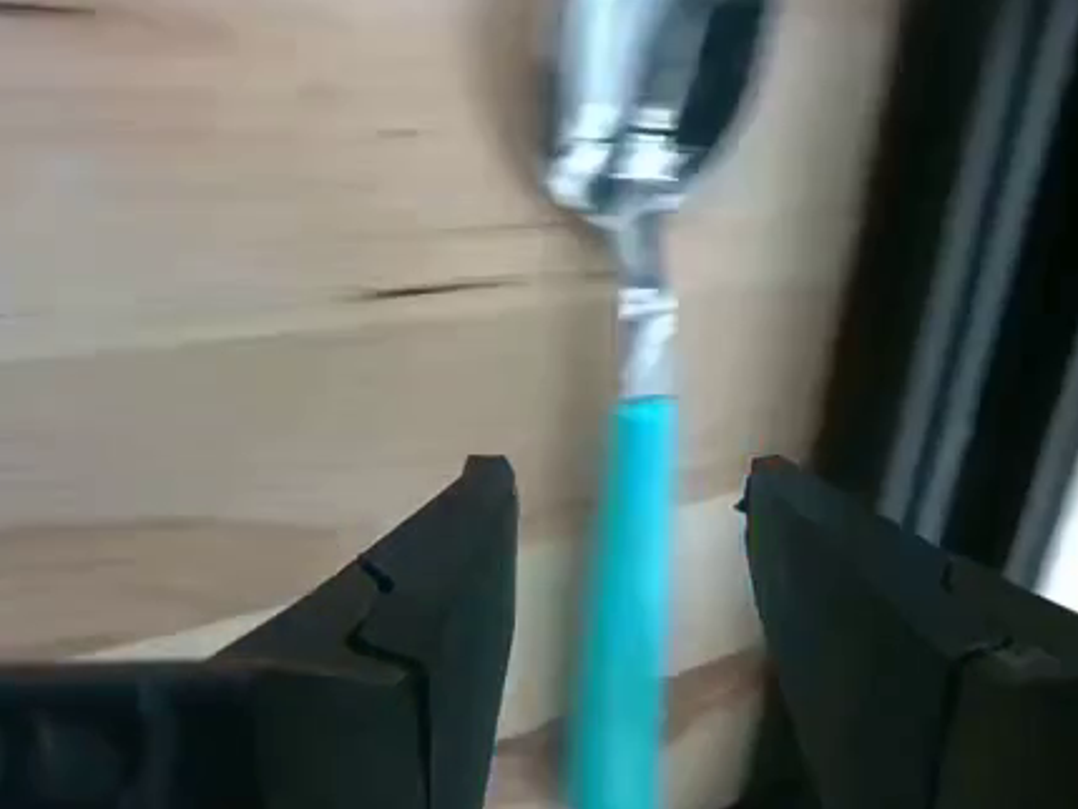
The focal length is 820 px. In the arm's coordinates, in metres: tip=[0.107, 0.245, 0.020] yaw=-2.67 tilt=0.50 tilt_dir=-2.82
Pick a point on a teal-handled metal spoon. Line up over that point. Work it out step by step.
Teal-handled metal spoon: at (637, 290)
Where the gripper would land: (544, 401)
Error right in the image ≈ 0.015 m
Error up in the image ≈ 0.018 m
Image right, in the arm's axes = (cos(yaw), sin(yaw)) = (cos(-2.67), sin(-2.67)) = (-0.891, -0.454)
Image up, in the arm's axes = (-sin(yaw), cos(yaw)) = (0.454, -0.891)
Move = error right × image right + error up × image up = 0.015 × (-0.891, -0.454) + 0.018 × (0.454, -0.891) = (-0.005, -0.023) m
Target = tip + move = (0.107, 0.245) + (-0.005, -0.023) = (0.102, 0.222) m
Length of the move = √((-0.005)² + (-0.023)²) = 0.024 m
Lined up to begin with (within 0.02 m)? 0.024 ≥ 0.02, so no
